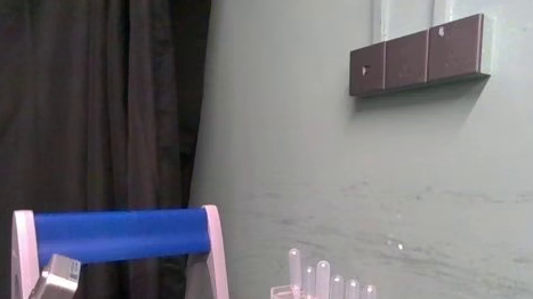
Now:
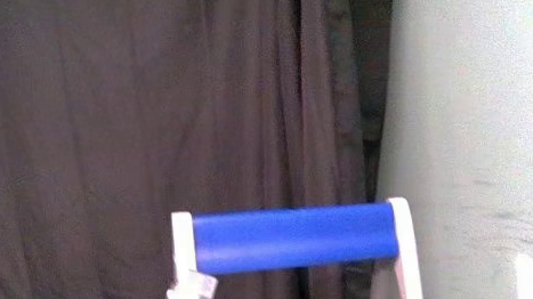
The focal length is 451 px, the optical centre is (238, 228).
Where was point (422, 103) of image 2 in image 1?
[229, 125]
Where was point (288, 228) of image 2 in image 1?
[121, 227]
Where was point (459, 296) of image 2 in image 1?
[254, 287]
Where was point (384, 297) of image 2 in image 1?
[196, 286]
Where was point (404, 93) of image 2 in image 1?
[214, 114]
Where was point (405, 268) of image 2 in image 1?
[215, 261]
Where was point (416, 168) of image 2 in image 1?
[222, 180]
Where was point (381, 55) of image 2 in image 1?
[197, 79]
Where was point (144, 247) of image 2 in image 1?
out of view
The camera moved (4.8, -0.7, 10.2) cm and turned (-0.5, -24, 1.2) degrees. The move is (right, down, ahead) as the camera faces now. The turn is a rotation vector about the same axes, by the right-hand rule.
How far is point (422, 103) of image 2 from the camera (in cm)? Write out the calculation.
Match in image 1: (229, 125)
Lens distortion: small
With the camera's turn undone = (229, 125) rotated by (0.5, 24, -1.2) degrees = (426, 110)
Parallax in y = 110 - 103 = 7 px, too small to triangulate
Depth by eye ≈ 110.8 cm
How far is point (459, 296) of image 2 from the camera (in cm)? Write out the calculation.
Match in image 1: (254, 287)
Lens distortion: small
With the camera's turn undone = (254, 287) rotated by (0.5, 24, -1.2) degrees = (460, 287)
Parallax in y = 287 - 296 = -9 px, too small to triangulate
Depth by eye ≈ 104.9 cm
